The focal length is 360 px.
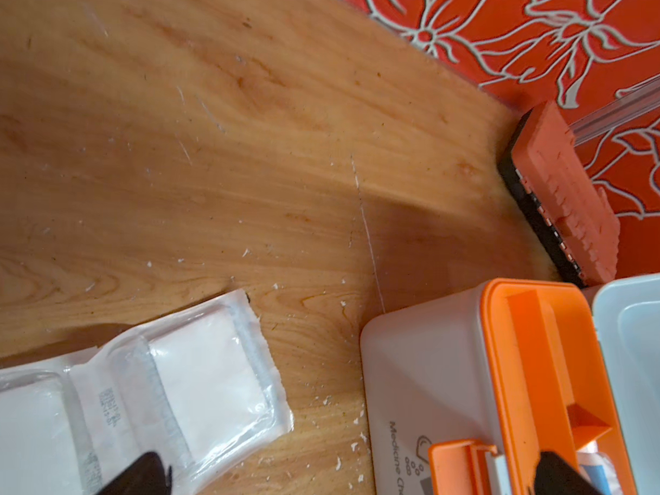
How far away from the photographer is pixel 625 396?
289 mm

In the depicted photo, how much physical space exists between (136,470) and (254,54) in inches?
12.78

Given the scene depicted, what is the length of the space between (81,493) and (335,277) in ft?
0.673

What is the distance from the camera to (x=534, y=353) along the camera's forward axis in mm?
244

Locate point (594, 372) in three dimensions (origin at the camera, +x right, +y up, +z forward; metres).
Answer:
(0.213, -0.094, 0.277)

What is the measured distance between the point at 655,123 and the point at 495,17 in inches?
16.59

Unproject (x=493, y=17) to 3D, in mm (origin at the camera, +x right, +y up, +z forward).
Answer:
(227, 296, 502)

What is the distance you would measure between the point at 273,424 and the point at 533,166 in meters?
0.466

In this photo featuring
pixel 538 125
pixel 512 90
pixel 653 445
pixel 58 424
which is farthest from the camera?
pixel 512 90

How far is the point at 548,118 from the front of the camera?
1.835 feet

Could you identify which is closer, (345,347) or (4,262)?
(4,262)

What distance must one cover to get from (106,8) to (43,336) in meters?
0.210

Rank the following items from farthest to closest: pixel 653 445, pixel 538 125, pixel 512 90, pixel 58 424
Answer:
1. pixel 512 90
2. pixel 538 125
3. pixel 653 445
4. pixel 58 424

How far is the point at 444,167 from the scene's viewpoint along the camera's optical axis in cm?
45.9

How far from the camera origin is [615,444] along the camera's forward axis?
26.5 centimetres

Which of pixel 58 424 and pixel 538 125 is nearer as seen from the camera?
pixel 58 424

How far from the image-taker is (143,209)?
245 millimetres

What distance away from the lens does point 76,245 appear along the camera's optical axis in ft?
0.719

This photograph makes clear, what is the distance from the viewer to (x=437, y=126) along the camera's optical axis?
0.478 m

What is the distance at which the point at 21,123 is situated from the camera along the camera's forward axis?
22.1 centimetres

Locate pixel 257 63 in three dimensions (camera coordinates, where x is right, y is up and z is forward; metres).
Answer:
(-0.063, 0.151, 0.333)

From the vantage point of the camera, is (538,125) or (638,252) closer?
(538,125)

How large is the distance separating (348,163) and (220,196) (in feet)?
0.455
